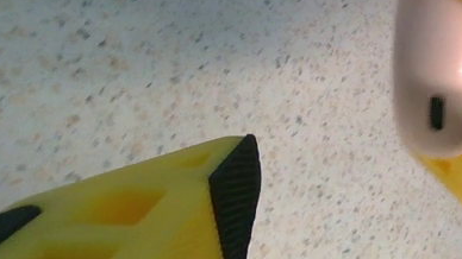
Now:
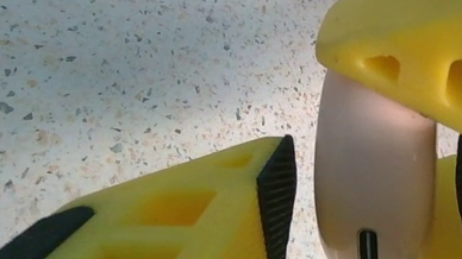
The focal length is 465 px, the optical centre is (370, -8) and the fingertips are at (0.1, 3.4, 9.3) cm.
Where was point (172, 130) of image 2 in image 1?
[221, 69]
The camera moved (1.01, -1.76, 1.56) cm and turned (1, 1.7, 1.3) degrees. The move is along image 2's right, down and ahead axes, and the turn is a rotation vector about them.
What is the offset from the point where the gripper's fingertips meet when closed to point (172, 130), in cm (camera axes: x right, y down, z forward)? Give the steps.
In image 1: (221, 69)
Lens distortion: small
With the camera's turn undone = (221, 69) rotated by (-1, -1.7, -1.3) degrees = (207, 82)
Disparity in y = 82 - 130 = -48 px
Pixels from centre = 82 - (-8) = 90 px
Depth = (focal length * move down - pixels from centre * move ahead) / disparity = (465 * (-1.76) - 90 * 1.56) / (-48) = (-818.4 - 140.4) / (-48) = -958.8 / (-48) = 20.0 cm
Right of the camera = (x - centre x) * depth / focal length = (172 - 370) * 20.0 / 465 = -8.5 cm
Down from the camera = (y - centre y) * depth / focal length = (130 - (-8)) * 20.0 / 465 = 5.9 cm
Offset = (right, down, depth) - fingertips = (-8.5, 5.9, 20.0) - (0.1, 3.4, 9.3) = (-8.6, 2.5, 10.7) cm
Would closing now pinch that exact spot? no
